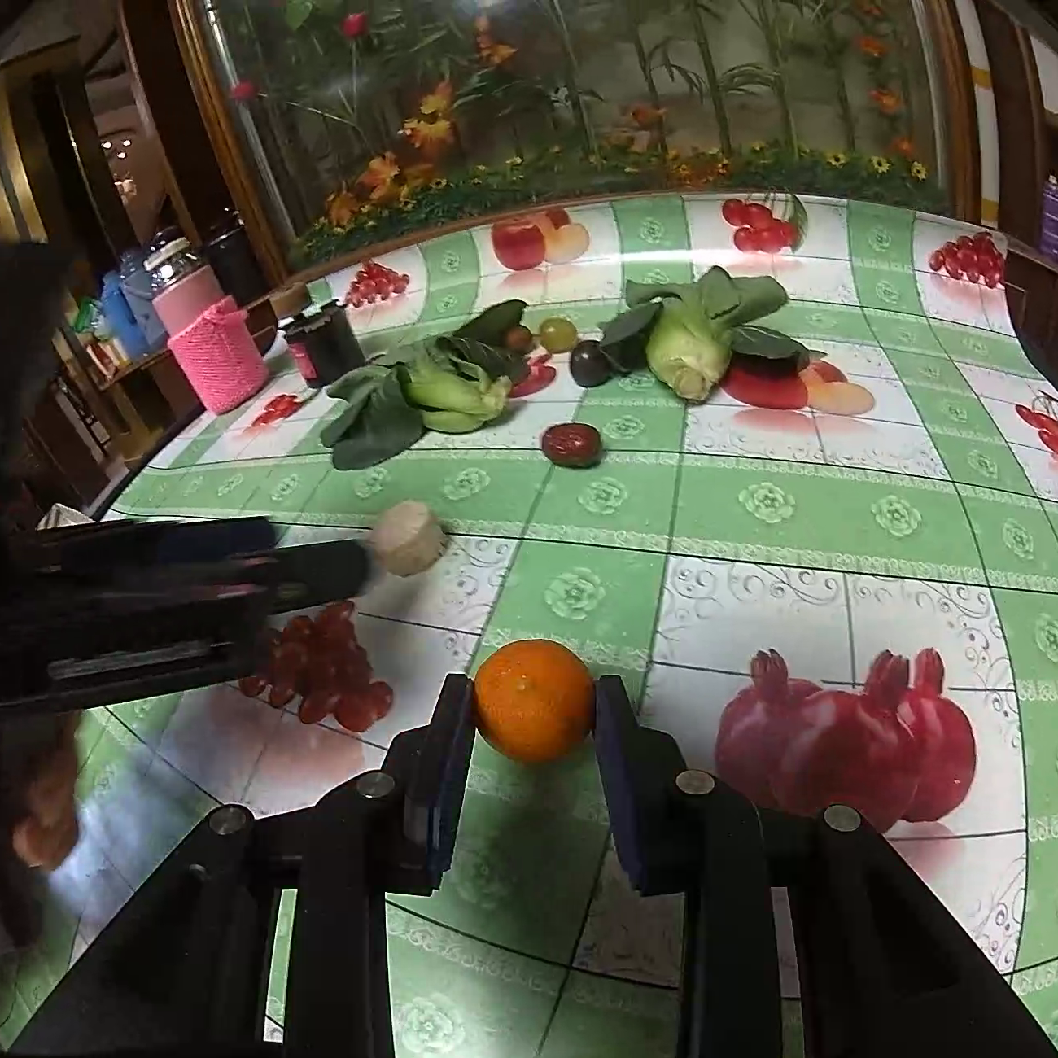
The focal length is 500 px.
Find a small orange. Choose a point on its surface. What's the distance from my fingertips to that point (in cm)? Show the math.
Where the fingertips would meet: at (534, 698), depth ~ 12.9 cm
Small orange: at (532, 688), depth ~ 10.9 cm
Ahead = object depth - fingertip depth = 10.9 - 12.9 = -2.0 cm
Right of the fingertips ~ -0.1 cm
Down from the fingertips ~ -0.8 cm
Straight-line distance = sqrt(ahead**2 + right**2 + down**2) = sqrt((-2.0)**2 + (-0.1)**2 + (-0.8)**2) = 2.2 cm
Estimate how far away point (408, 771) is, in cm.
8.3
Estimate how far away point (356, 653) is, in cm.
17.9
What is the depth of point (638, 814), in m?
0.072
